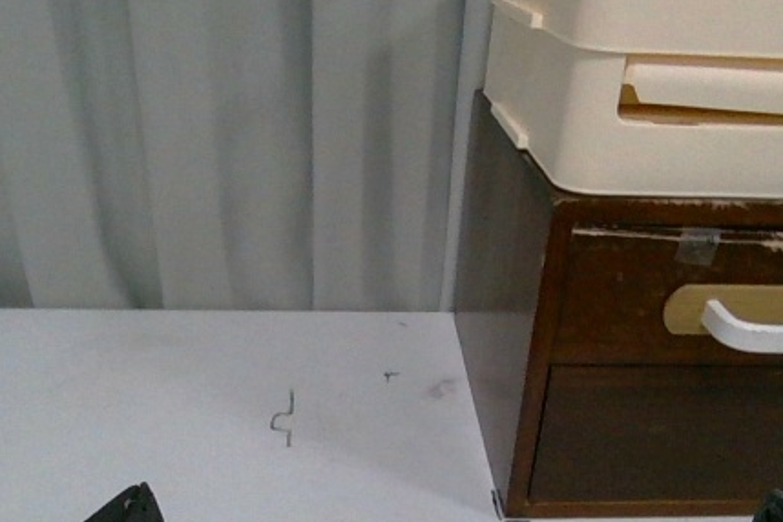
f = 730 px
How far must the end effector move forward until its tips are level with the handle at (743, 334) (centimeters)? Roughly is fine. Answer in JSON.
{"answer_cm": 24}
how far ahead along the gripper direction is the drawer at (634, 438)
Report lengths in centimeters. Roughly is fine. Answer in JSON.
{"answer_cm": 27}
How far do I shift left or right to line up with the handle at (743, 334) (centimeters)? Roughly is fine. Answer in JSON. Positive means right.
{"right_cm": 18}
